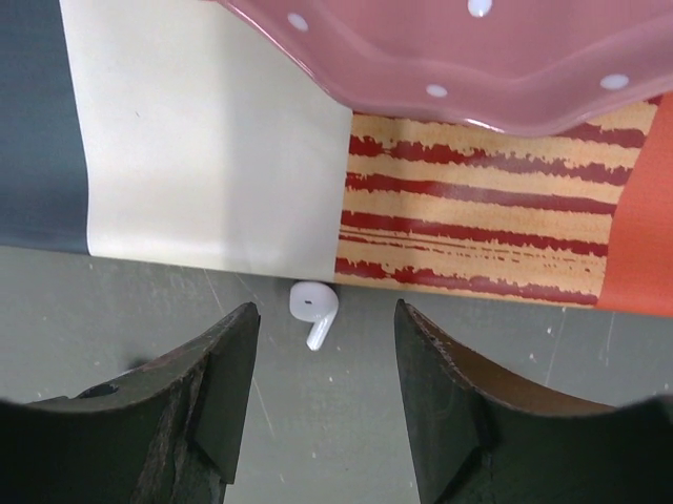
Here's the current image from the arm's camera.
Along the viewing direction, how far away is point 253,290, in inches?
6.4 inches, roughly.

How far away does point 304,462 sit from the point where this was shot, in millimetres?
Its depth is about 200 millimetres.

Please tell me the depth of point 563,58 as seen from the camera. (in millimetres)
Close to 112 millimetres.

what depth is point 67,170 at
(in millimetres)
Somewhere near 144 millimetres.

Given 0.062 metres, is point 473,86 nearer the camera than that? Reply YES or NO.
NO

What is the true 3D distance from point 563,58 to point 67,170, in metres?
It's about 0.162 metres.

